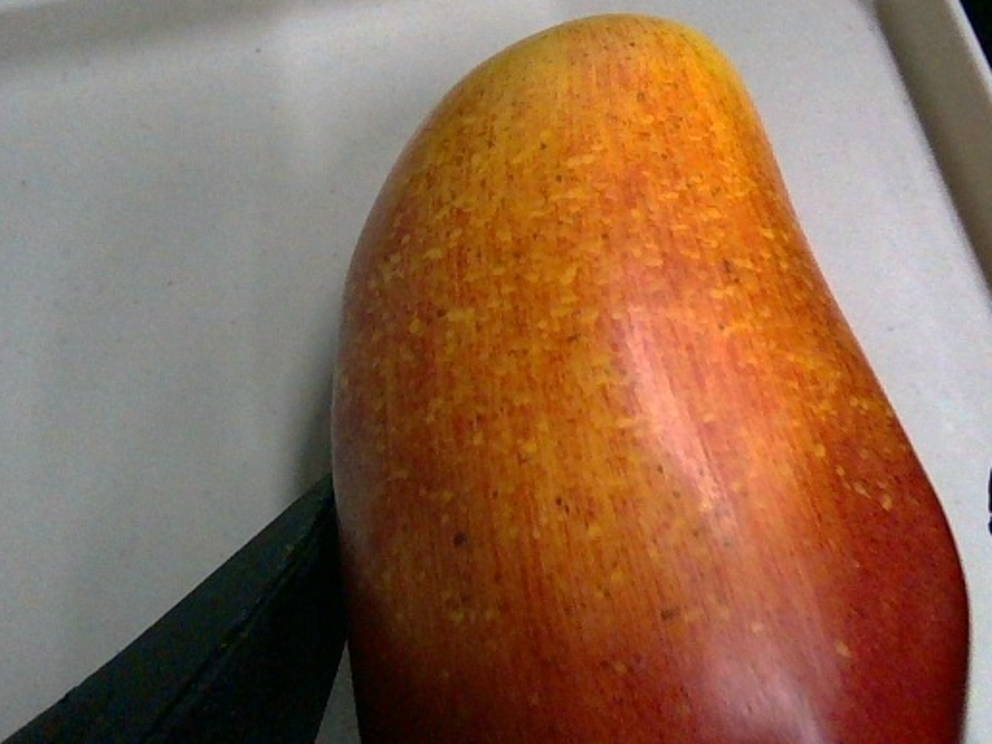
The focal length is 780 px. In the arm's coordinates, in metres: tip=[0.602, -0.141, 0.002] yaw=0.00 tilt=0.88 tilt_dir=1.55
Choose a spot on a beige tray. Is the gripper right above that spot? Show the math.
Beige tray: at (147, 208)
Where the gripper would land: (674, 474)
Gap right in the image ~ -0.083 m
Gap up in the image ~ 0.046 m
Image right, in the arm's axes = (cos(yaw), sin(yaw)) = (cos(0.00), sin(0.00)) = (1.000, 0.000)
Image up, in the arm's axes = (-sin(yaw), cos(yaw)) = (0.000, 1.000)
Move = gap right * image right + gap up * image up = -0.083 * (1.000, 0.000) + 0.046 * (0.000, 1.000) = (-0.083, 0.046) m
Goal = tip + move = (0.602, -0.141) + (-0.083, 0.046) = (0.519, -0.095) m
Distance to move = sqrt((-0.083)**2 + 0.046**2) = 0.095 m
Lined up (within 0.02 m)? 0.095 >= 0.02, so no
